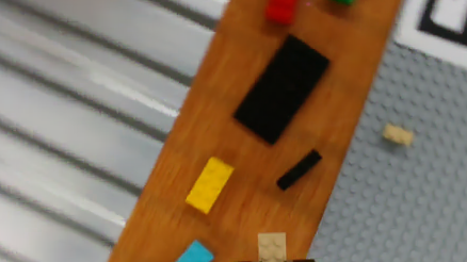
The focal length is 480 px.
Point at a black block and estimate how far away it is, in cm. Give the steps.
Location: (277, 95)
Edge pixels: (253, 130), (310, 47)
Size in the image = √((310 − 253)² + (130 − 47)²) = 101 px
Actual size ≈ 6.2 cm
Distance from the camera = focal length × actual size ÷ size in the image = 480 × 6.2 ÷ 101 = 29.5 cm
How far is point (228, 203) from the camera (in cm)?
30.9
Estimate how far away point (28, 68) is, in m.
0.32
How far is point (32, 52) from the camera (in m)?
0.32
